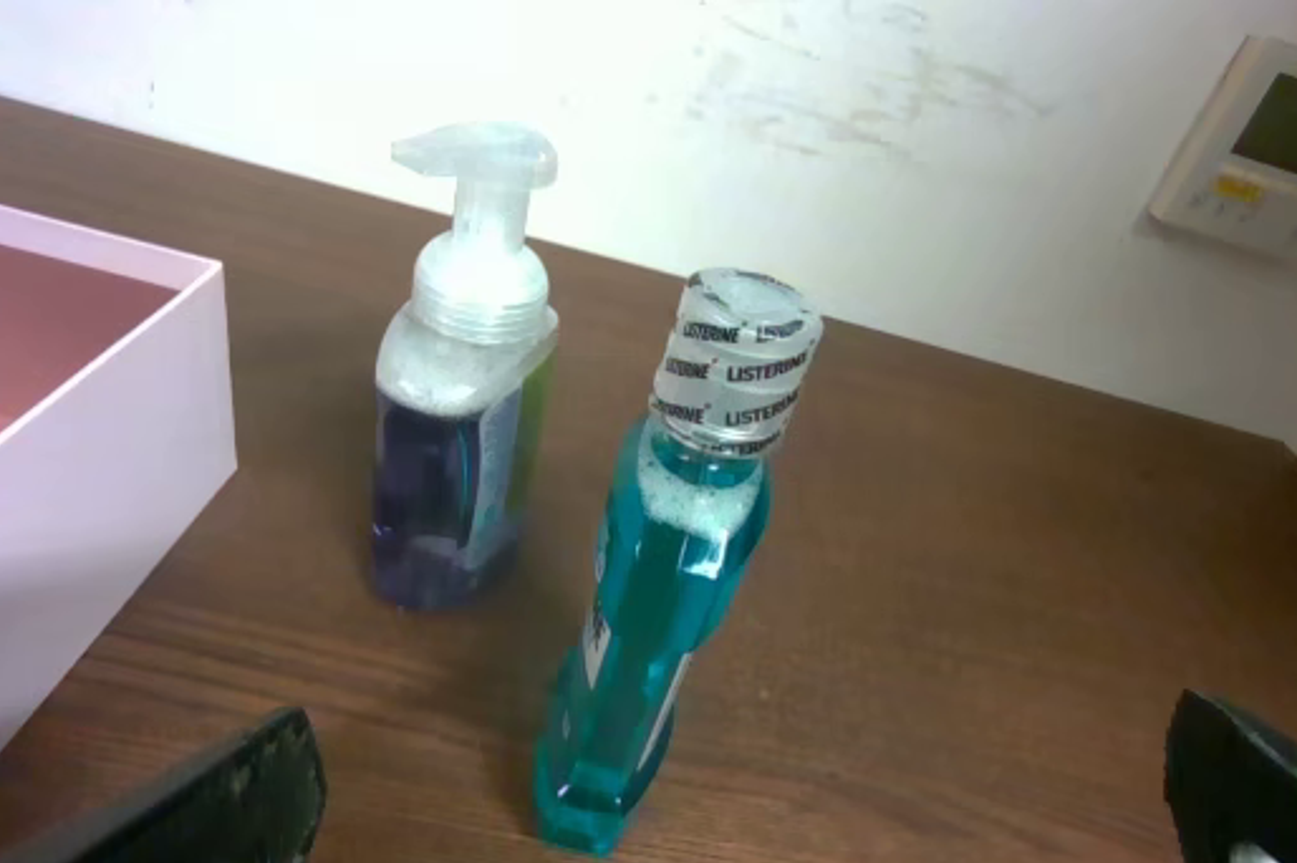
- How wide is the mouthwash bottle seen at (x=687, y=500) where the fingers would close on it (cm)? Digits only.
= 3.3
- Looking at this photo, what's the depth of the mouthwash bottle seen at (x=687, y=500) (cm)? Digits only.
= 17.9
